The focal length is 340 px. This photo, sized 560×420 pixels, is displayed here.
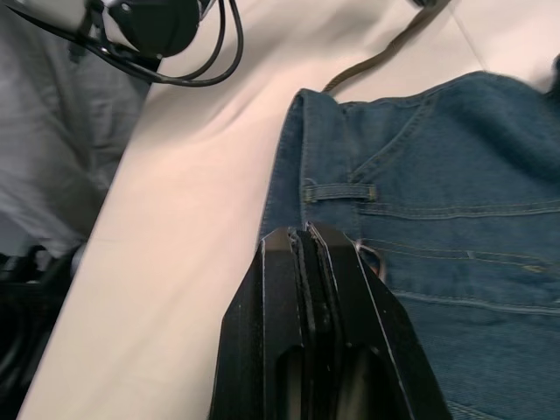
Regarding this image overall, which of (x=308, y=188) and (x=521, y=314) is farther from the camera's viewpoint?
(x=308, y=188)

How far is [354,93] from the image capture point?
360mm

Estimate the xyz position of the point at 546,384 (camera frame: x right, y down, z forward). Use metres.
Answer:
(0.145, 0.097, 0.185)

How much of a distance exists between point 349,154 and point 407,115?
0.08 m

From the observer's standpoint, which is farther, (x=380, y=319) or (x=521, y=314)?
(x=521, y=314)

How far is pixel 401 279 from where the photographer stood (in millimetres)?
226

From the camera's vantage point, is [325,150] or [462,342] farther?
[325,150]

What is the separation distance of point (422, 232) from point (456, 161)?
0.260 ft

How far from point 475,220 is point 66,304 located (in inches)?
12.71

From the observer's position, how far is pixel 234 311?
64 mm

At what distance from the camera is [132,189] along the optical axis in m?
0.34

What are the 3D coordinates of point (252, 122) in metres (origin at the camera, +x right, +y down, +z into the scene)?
(-0.029, -0.088, 0.359)

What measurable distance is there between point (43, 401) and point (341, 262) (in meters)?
0.27

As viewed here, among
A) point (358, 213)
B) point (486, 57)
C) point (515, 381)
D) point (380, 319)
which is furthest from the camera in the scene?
point (486, 57)

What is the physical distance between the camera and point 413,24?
40.5cm

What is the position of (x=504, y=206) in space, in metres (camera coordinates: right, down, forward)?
(0.166, -0.001, 0.251)

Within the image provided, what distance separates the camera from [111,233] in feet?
1.01

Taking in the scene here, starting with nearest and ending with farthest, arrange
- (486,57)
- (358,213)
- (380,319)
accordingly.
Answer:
1. (380,319)
2. (358,213)
3. (486,57)

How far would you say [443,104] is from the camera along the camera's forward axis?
0.31 meters

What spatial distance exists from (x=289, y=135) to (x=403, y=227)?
0.12 meters

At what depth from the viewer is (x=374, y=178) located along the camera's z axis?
274mm

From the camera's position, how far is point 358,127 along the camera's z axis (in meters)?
0.30

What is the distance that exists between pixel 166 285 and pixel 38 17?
233 millimetres
